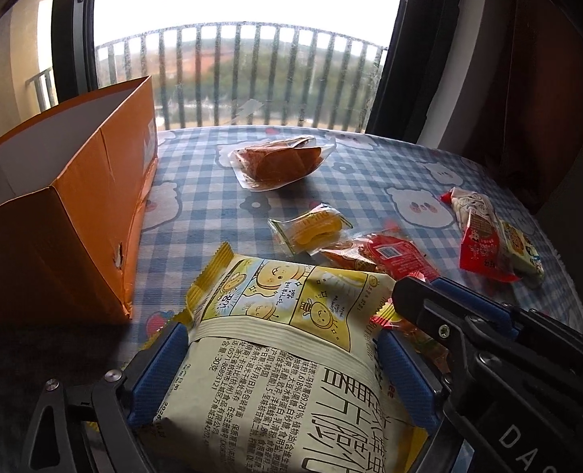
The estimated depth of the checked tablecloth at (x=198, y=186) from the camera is 0.253 m.
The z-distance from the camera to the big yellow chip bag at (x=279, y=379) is 0.076 m.
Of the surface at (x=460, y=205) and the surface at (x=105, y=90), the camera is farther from the surface at (x=460, y=205).
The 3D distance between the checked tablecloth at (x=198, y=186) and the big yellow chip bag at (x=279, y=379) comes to 0.228 m.
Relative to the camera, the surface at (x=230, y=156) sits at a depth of 0.305 m.
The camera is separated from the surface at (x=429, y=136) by 0.542 m.
